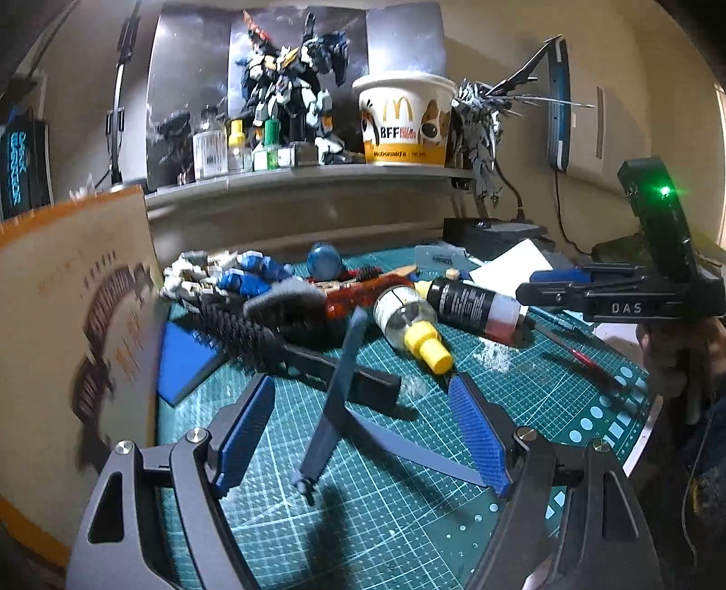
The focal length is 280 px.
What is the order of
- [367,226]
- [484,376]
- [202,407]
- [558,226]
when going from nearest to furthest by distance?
1. [202,407]
2. [484,376]
3. [367,226]
4. [558,226]

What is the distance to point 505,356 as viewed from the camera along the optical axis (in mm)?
223

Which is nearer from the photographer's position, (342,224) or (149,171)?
(149,171)

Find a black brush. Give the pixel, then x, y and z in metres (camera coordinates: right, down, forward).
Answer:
(254, 331), at (-0.082, 0.020, 0.202)

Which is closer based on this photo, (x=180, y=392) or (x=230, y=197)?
(x=180, y=392)

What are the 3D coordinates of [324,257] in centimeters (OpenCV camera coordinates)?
(-4.2, -5.3, 31.1)

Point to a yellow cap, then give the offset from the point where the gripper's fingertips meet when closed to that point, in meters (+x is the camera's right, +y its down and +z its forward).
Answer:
[429, 349], offset (0.048, -0.003, 0.062)

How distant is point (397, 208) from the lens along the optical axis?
526 mm

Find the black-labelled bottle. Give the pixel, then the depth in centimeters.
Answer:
(472, 302), 24.1 centimeters

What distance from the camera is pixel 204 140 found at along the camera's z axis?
286 mm

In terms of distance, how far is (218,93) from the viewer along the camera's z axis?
342mm

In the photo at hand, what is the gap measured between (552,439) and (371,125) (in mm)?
438

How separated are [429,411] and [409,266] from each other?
0.773 feet

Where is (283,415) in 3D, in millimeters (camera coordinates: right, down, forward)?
(-53, 75, 174)

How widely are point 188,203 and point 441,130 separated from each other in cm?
42.3

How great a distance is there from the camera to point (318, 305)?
228mm

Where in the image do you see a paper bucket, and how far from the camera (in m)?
(404, 122), 0.337 m

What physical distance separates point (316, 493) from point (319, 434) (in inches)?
1.45

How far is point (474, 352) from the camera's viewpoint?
0.229m

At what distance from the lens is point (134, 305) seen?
0.175 meters

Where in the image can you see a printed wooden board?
(82,326)

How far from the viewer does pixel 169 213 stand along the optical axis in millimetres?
375
